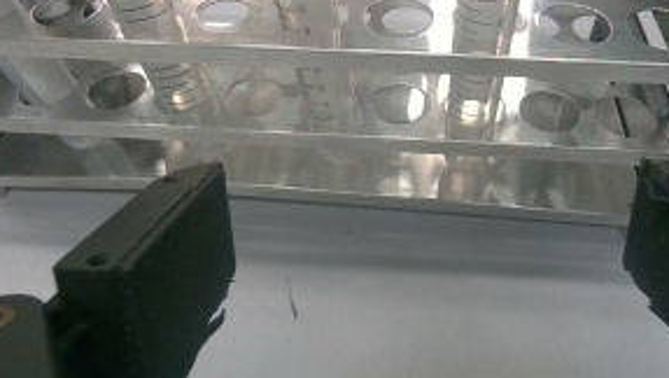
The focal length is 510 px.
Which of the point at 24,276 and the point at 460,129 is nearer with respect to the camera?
the point at 460,129

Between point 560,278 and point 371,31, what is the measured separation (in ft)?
0.333

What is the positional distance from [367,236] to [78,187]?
11.0cm

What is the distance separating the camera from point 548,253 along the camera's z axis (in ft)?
0.556

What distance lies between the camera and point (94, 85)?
177mm

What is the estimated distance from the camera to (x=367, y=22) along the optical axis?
0.139 m

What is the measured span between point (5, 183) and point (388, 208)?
143mm

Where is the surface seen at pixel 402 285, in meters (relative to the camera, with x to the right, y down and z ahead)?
(0.023, 0.032, 0.168)

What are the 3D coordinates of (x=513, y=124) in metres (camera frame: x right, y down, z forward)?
(0.055, -0.020, 0.150)

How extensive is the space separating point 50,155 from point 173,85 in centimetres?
7.1

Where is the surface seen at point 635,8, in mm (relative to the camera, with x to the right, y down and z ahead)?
(82, -50, 130)

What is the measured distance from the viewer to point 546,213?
0.551 feet

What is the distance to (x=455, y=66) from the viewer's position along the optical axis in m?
0.126

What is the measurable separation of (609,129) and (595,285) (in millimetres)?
52

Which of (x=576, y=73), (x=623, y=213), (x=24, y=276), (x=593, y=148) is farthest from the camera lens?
(x=24, y=276)

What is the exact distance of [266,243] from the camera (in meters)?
0.184

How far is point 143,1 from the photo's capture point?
140 millimetres

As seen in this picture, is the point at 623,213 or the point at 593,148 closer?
the point at 593,148

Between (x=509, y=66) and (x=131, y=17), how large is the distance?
0.100 meters

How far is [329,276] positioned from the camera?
0.568ft

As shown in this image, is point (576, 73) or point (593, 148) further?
point (593, 148)

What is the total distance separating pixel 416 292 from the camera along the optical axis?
16.6cm

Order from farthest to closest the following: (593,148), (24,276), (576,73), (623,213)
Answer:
(24,276) > (623,213) > (593,148) > (576,73)
